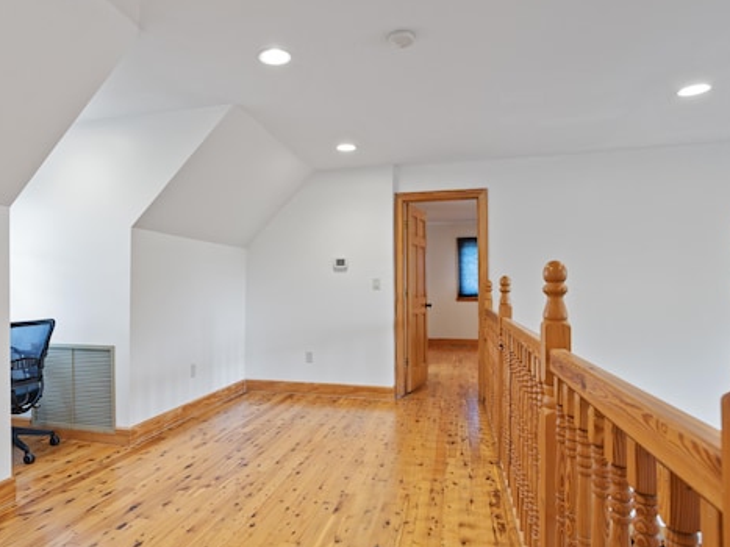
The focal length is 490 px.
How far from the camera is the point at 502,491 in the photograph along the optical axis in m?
2.66

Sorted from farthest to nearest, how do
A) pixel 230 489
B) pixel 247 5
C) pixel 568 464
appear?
pixel 230 489 → pixel 247 5 → pixel 568 464

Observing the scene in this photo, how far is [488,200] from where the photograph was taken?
4.86 meters

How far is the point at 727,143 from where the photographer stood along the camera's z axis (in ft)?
15.0

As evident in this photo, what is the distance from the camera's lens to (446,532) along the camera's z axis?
2.21 m

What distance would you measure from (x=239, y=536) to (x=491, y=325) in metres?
2.37

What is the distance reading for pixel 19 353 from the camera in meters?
3.02

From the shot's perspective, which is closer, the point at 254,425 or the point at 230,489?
the point at 230,489

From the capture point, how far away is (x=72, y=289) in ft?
11.2

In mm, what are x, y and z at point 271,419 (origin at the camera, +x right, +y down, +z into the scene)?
(-792, 1227, 3997)

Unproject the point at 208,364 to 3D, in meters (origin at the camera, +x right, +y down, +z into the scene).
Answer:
(-1.45, 0.85, 4.38)

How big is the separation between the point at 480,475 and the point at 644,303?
2.65m

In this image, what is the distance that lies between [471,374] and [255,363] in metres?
2.80

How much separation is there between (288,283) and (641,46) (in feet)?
11.5

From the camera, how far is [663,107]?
12.0 feet

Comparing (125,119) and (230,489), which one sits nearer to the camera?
(230,489)

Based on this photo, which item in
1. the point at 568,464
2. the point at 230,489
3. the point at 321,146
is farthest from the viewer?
the point at 321,146

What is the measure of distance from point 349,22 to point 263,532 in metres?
2.38

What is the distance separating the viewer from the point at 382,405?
460cm

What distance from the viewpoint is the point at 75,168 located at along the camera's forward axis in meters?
3.44

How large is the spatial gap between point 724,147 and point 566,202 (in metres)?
1.31

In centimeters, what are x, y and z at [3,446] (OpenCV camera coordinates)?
(-184, 88, 229)

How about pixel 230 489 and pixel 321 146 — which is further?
pixel 321 146
